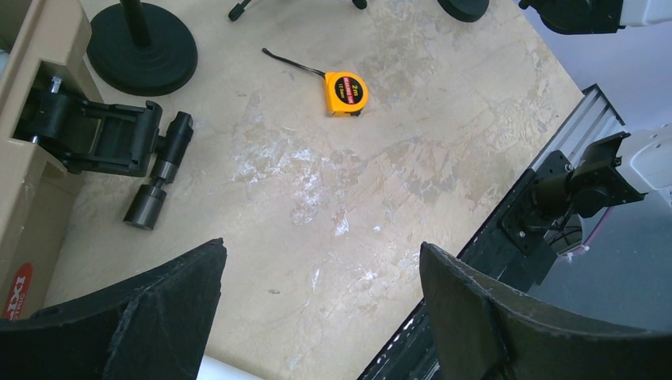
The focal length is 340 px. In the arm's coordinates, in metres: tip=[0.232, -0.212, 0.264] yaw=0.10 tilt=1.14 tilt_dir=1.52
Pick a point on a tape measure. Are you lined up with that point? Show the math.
Tape measure: at (346, 91)
Spot straight below the gripper: (260, 272)
Gap right in the image ≈ 0.092 m
Gap up in the image ≈ 0.229 m
Image right, in the arm's axes = (cos(yaw), sin(yaw)) = (cos(0.10), sin(0.10)) = (0.995, 0.100)
Image up, in the arm's axes = (-sin(yaw), cos(yaw)) = (-0.100, 0.995)
Move = gap right × image right + gap up × image up = 0.092 × (0.995, 0.100) + 0.229 × (-0.100, 0.995) = (0.069, 0.237) m
Target = tip + move = (0.232, -0.212) + (0.069, 0.237) = (0.301, 0.025) m
Length of the move = √(0.069² + 0.237²) = 0.247 m
Lined up (within 0.02 m)? 0.247 ≥ 0.02, so no
